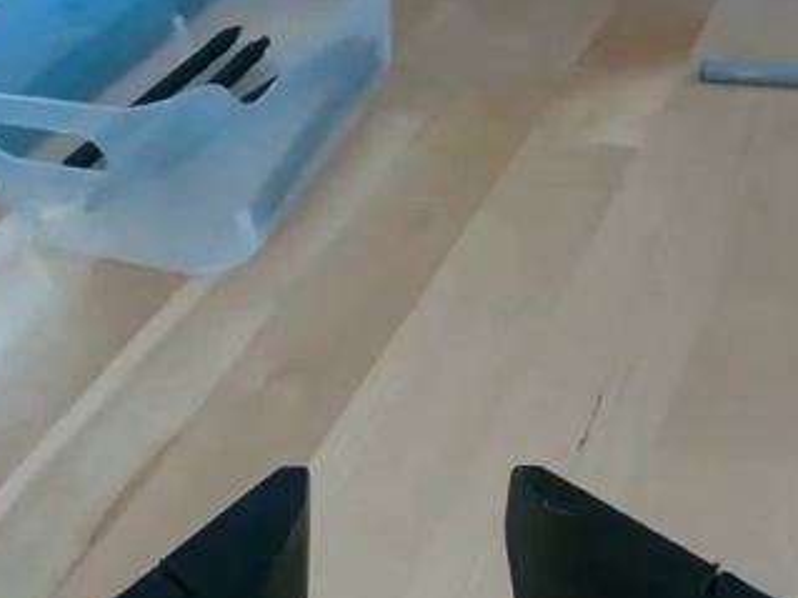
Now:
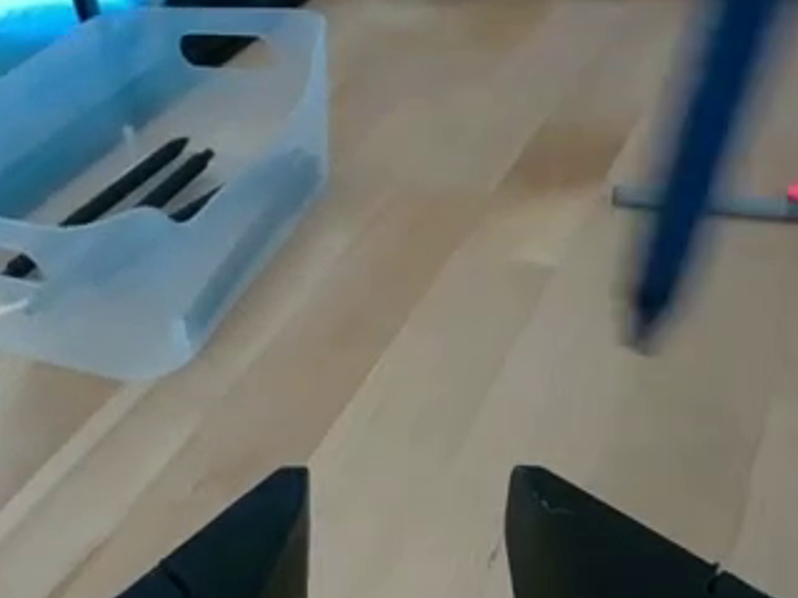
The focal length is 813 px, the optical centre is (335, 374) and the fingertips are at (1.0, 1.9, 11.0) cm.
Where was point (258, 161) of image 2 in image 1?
[317, 48]
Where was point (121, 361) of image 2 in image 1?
[186, 254]
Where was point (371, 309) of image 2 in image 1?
[441, 197]
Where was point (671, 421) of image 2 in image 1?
[769, 305]
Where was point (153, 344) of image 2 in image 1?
[219, 235]
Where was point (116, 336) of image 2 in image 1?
[181, 228]
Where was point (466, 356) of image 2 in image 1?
[544, 244]
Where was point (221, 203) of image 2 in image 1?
[281, 92]
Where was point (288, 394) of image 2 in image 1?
[360, 283]
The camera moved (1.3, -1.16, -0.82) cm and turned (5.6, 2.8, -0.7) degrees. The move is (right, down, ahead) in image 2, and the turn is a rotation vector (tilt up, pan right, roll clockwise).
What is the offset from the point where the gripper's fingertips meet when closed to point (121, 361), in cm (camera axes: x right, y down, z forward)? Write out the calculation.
Match in image 1: (186, 254)
Lens distortion: small
Without the rotation = (186, 254) rotated by (-5.6, -2.8, 0.7) degrees = (147, 331)
Disparity in y = 331 - 361 = -30 px
Pixels from centre = 331 - 374 = -43 px
Depth = (focal length * move down - pixels from centre * move ahead) / disparity = (813 * (-1.16) - (-43) * (-0.82)) / (-30) = (-943.08 - 35.26) / (-30) = -978.34 / (-30) = 32.6 cm
Right of the camera = (x - centre x) * depth / focal length = (121 - 335) * 32.6 / 813 = -8.6 cm
Down from the camera = (y - centre y) * depth / focal length = (361 - 374) * 32.6 / 813 = -0.5 cm
Offset = (right, down, depth) - fingertips = (-8.6, -0.5, 32.6) - (1.0, 1.9, 11.0) = (-9.6, -2.4, 21.6) cm
Would closing now pinch that exact spot? no
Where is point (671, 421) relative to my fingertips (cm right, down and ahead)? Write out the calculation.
Match in image 1: (769, 305)
Lens distortion: small
Without the rotation = (769, 305) rotated by (-5.6, -2.8, 0.7) degrees = (718, 390)
Disparity in x = 718 - 671 = 47 px
Pixels from centre = 718 - 335 = 383 px
Depth = (focal length * move right - pixels from centre * move ahead) / disparity = (813 * 1.3 - 383 * (-0.82)) / 47 = (1056.9 - (-314.06)) / 47 = 1370.96 / 47 = 29.2 cm
Right of the camera = (x - centre x) * depth / focal length = (671 - 335) * 29.2 / 813 = 12.1 cm
Down from the camera = (y - centre y) * depth / focal length = (421 - 374) * 29.2 / 813 = 1.7 cm
Offset = (right, down, depth) - fingertips = (12.1, 1.7, 29.2) - (1.0, 1.9, 11.0) = (11.1, -0.2, 18.2) cm
Would closing now pinch that exact spot? no
